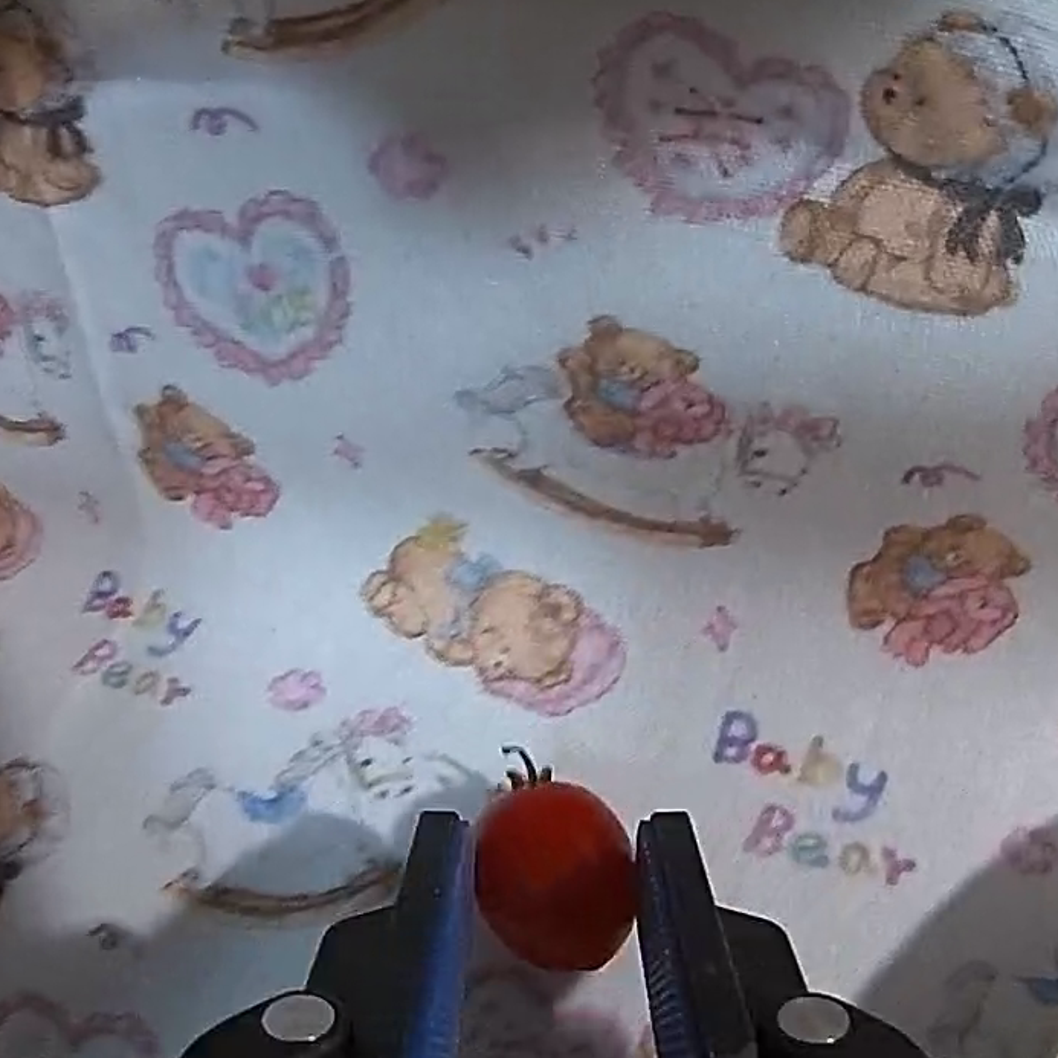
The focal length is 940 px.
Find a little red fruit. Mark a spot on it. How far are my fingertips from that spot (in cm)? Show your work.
Where the fingertips would meet: at (561, 855), depth ≈ 12.9 cm
Little red fruit: at (556, 874), depth ≈ 11.3 cm
Ahead = object depth - fingertip depth = 11.3 - 12.9 = -1.6 cm
Right of the fingertips ≈ -0.1 cm
Down from the fingertips ≈ -0.2 cm
Total distance = sqrt(ahead^2 + right^2 + down^2) = sqrt((-1.6)^2 + (-0.1)^2 + (-0.2)^2) = 1.6 cm
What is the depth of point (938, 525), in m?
0.131
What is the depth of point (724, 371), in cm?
12.0
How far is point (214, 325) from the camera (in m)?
0.138
